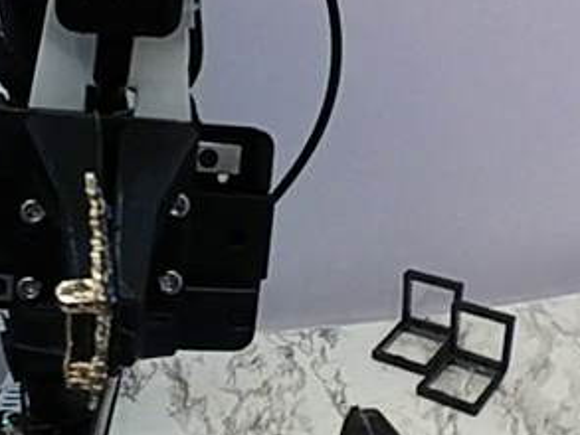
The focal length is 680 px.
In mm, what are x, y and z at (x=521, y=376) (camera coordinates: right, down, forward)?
(247, 171, 687)

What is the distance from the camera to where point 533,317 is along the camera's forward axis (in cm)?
78.0

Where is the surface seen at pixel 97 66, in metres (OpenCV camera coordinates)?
(-0.057, -0.045, 0.194)

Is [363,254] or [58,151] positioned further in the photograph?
[363,254]

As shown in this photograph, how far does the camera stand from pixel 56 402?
0.621m

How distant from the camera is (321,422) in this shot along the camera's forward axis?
0.649 metres

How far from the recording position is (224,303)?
7.97 inches

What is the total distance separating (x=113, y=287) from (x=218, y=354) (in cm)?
64.5

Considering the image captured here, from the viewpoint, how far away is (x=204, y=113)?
0.748m

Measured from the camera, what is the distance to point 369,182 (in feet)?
2.615

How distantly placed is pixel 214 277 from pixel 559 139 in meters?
0.698

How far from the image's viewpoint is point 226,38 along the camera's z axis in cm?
71.3

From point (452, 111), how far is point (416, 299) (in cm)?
21.7

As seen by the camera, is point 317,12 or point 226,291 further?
point 317,12

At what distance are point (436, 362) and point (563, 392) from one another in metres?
0.139

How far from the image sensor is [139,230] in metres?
0.141

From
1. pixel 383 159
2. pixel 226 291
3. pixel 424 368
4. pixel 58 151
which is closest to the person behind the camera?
pixel 58 151

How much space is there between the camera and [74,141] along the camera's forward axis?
164mm

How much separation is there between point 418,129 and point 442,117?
0.031m

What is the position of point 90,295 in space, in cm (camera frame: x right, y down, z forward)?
(-3.5, 1.4, 11.6)

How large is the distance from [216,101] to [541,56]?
0.383m

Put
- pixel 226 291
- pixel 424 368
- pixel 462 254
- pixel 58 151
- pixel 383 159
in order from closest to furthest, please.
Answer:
1. pixel 58 151
2. pixel 226 291
3. pixel 424 368
4. pixel 383 159
5. pixel 462 254
